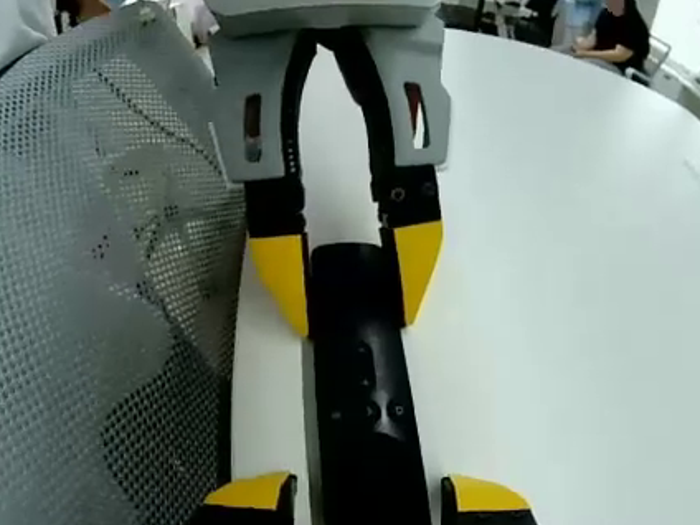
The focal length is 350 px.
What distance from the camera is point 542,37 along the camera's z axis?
63.90 inches

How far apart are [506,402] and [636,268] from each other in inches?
6.10

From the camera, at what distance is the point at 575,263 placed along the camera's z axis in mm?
187

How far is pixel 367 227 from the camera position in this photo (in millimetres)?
202

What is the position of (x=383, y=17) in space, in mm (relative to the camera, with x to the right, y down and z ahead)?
(11, -93, 107)

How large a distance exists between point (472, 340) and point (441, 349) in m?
0.02

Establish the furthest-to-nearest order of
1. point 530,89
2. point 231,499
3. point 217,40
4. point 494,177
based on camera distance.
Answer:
point 530,89, point 494,177, point 217,40, point 231,499

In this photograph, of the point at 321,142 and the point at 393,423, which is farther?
the point at 321,142

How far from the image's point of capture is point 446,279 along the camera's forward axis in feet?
0.58

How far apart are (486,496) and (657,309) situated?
18.9 centimetres

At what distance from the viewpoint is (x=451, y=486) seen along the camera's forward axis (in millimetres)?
90

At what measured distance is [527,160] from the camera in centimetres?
25.7

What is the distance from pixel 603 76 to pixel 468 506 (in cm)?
87.1

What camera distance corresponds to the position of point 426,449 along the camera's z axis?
4.86 inches

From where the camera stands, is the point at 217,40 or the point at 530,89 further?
the point at 530,89

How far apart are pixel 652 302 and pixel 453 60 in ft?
1.38

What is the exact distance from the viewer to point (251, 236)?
0.441ft

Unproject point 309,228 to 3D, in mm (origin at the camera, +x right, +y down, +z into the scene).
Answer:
(-23, -20, 201)

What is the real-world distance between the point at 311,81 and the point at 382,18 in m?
0.27

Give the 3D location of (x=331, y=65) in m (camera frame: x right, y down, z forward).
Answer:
(-0.026, -0.252, 0.392)

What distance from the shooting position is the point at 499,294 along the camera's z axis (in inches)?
6.77

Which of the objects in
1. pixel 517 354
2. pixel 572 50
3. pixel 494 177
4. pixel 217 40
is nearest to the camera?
pixel 217 40

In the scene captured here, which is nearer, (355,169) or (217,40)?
(217,40)
